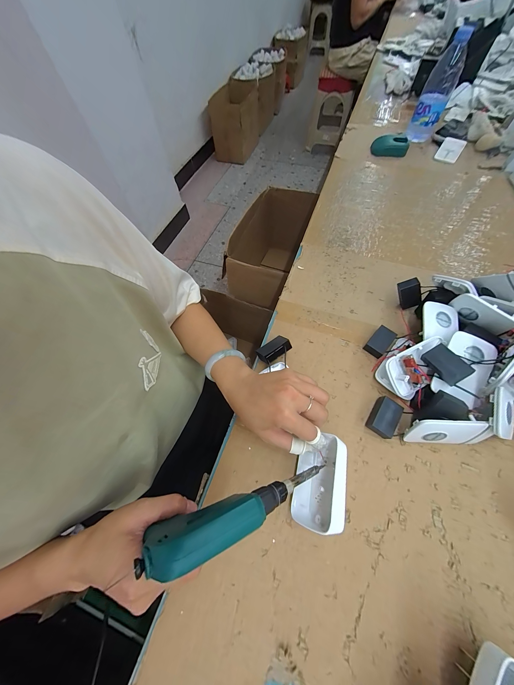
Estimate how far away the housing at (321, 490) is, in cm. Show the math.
Endpoints: (323, 433), (320, 535)
Real size ≈ 11.8 cm
Size in the image = sqrt((323 - 320)^2 + (535 - 433)^2) = 102 px
Focal length ≈ 230 px
Distance = focal length * real size / size in the image = 230 * 11.8 / 102 = 26.6 cm
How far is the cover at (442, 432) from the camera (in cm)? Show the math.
Endpoints: (405, 432), (493, 432)
Real size ≈ 11.0 cm
Size in the image = 493 - 405 = 88 px
Distance = focal length * real size / size in the image = 230 * 11.0 / 88 = 28.8 cm
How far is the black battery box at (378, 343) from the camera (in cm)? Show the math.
Endpoints: (389, 329), (370, 355)
Real size ≈ 5.1 cm
Size in the image = sqrt((389 - 370)^2 + (355 - 329)^2) = 32 px
Distance = focal length * real size / size in the image = 230 * 5.1 / 32 = 36.7 cm
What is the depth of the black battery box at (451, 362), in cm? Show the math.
Endpoints: (427, 351), (463, 379)
Real size ≈ 6.0 cm
Size in the image = sqrt((463 - 427)^2 + (379 - 351)^2) = 46 px
Distance = focal length * real size / size in the image = 230 * 6.0 / 46 = 30.0 cm
